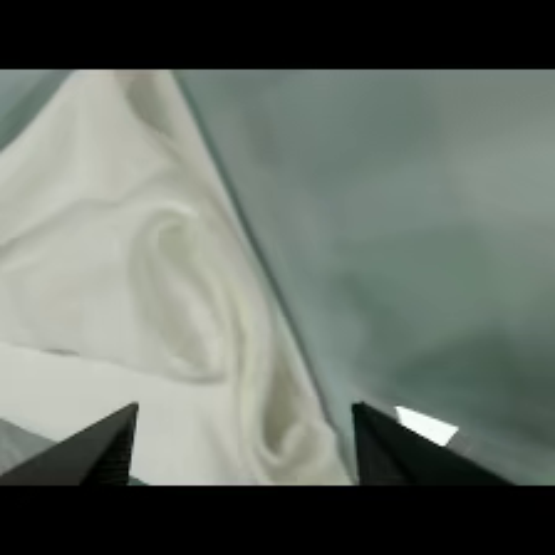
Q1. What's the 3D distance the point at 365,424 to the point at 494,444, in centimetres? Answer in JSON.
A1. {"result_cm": 4.3}

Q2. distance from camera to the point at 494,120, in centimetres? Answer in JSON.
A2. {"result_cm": 11.1}

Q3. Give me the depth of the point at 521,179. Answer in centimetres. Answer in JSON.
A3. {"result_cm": 11.2}

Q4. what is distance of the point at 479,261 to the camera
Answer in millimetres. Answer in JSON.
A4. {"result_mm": 126}

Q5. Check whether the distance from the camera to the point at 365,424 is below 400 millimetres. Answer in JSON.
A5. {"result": true}

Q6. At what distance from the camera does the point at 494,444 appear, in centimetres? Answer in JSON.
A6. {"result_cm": 14.4}

